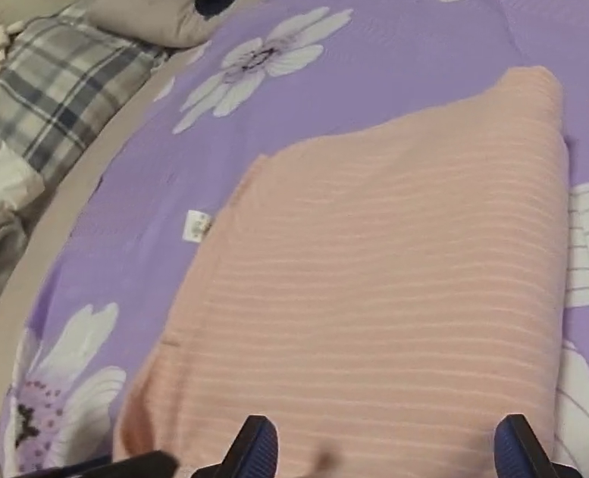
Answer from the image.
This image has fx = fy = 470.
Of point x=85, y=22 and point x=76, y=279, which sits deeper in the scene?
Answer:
point x=85, y=22
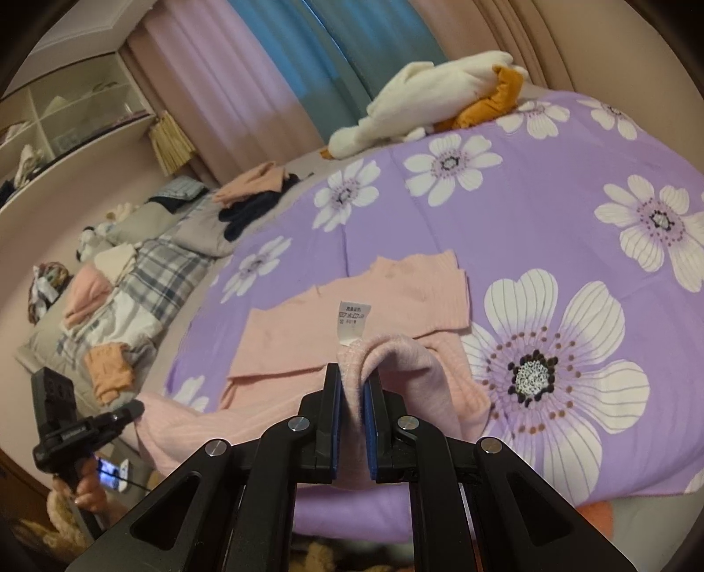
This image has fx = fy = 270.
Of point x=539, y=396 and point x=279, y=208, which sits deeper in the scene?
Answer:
point x=279, y=208
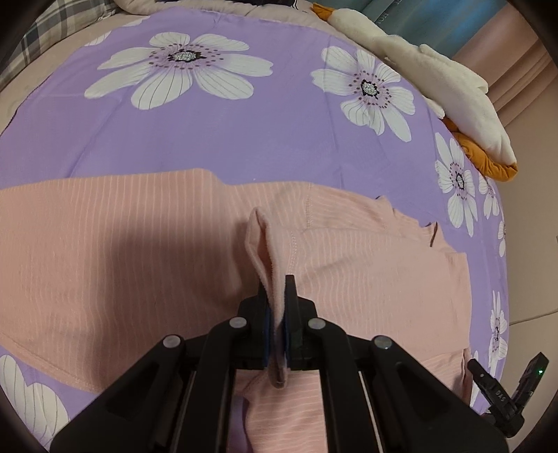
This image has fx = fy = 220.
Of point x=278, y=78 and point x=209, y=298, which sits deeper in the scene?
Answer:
point x=278, y=78
